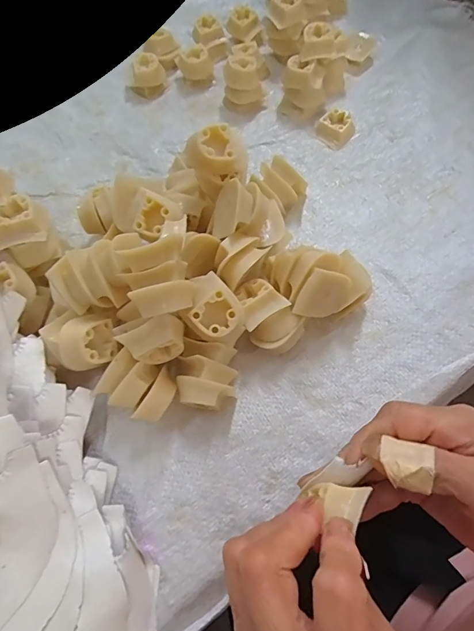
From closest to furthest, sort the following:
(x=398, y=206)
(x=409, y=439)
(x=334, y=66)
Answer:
(x=409, y=439)
(x=398, y=206)
(x=334, y=66)

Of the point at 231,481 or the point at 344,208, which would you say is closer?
the point at 231,481

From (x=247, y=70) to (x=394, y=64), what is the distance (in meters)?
0.195

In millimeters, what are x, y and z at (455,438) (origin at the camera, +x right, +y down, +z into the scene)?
(104, 59, 179)

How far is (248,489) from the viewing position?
0.271 m

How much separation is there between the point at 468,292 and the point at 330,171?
182 mm

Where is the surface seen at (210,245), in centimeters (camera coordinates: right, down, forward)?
(-2.1, -5.7, 30.5)

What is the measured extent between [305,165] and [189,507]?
1.131 ft

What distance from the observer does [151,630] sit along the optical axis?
0.783ft

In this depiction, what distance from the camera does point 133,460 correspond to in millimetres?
284

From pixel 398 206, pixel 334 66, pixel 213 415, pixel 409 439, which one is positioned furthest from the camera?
pixel 334 66

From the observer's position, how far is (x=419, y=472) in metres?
0.174

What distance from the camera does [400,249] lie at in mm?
352

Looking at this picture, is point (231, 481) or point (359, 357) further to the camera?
point (359, 357)

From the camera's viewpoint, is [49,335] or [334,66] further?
[334,66]

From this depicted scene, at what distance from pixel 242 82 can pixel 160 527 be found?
1.425 ft

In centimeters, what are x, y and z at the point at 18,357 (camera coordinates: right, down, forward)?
(-15.5, 3.0, 26.7)

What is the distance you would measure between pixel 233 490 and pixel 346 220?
0.863 feet

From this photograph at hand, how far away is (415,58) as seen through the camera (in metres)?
0.465

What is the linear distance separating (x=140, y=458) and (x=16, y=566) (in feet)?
0.308

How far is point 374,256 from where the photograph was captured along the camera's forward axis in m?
0.351

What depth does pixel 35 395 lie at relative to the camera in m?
0.260

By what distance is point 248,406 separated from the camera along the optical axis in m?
0.298
